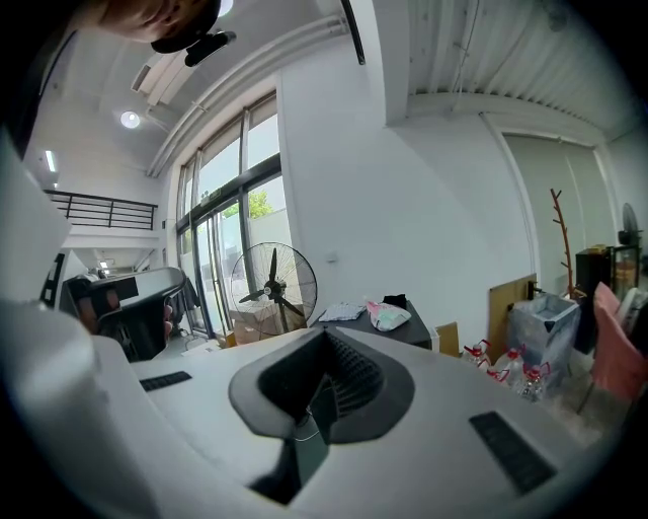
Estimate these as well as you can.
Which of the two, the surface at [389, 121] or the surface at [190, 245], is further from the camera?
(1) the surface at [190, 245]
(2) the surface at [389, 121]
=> (1)
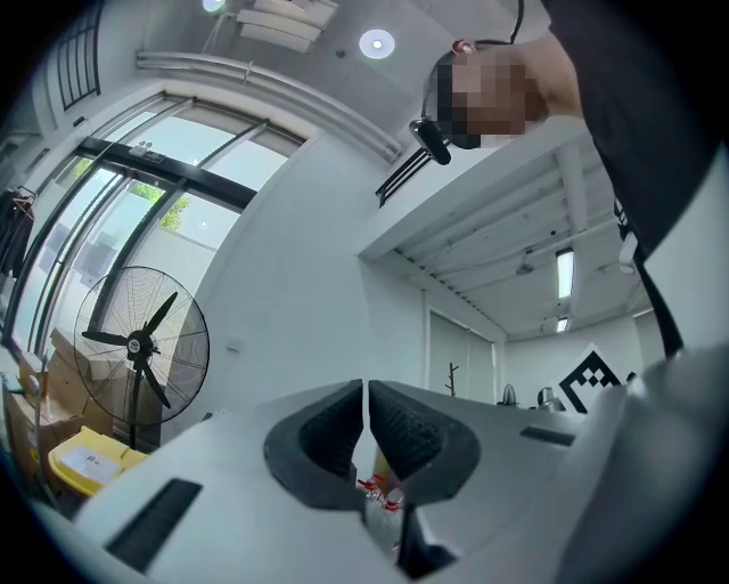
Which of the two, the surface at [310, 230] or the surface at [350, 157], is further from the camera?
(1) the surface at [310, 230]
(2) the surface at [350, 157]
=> (2)
